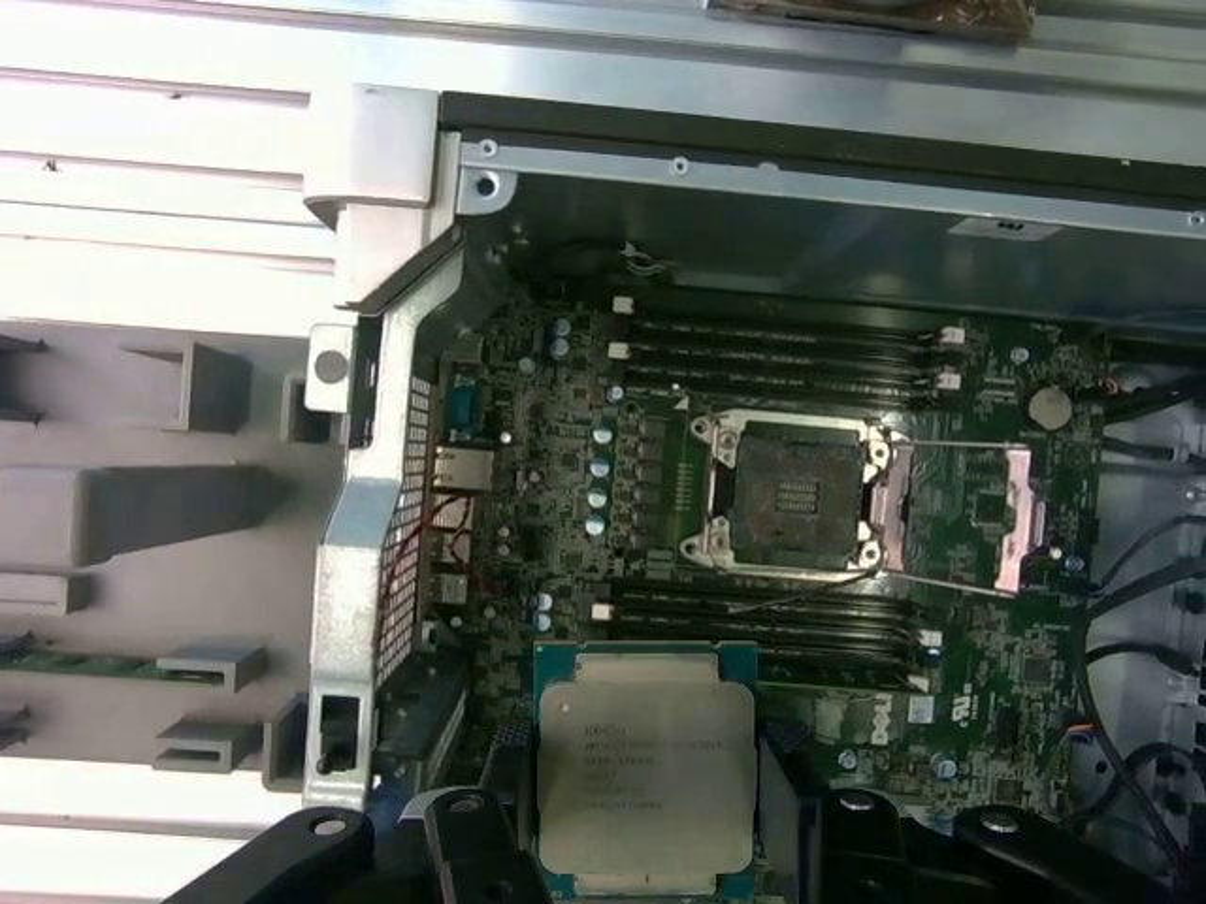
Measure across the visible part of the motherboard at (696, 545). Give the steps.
Real size ≈ 30.4 cm
Opposite edges: (430, 521), (1084, 582)
Size in pixels = √((1084 − 430)² + (582 − 521)²) = 657 px
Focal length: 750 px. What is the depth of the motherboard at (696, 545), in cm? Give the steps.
Depth = focal length × real size ÷ size in pixels = 750 × 30.4 ÷ 657 = 34.7 cm
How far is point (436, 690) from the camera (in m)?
0.297
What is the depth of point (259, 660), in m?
0.352
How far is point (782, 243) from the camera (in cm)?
26.6
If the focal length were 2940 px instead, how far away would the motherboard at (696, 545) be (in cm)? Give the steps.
Depth = focal length × real size ÷ size in pixels = 2940 × 30.4 ÷ 657 = 136.0 cm
